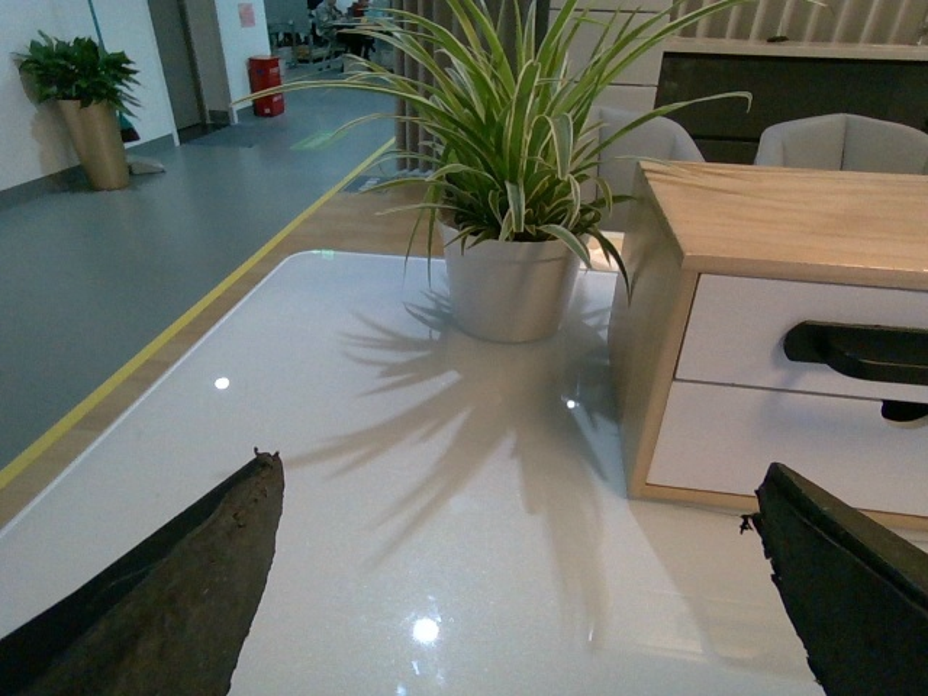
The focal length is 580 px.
### Is the handle seen at (875, 354) less than 0.2 m from where the fingers end?
Nope.

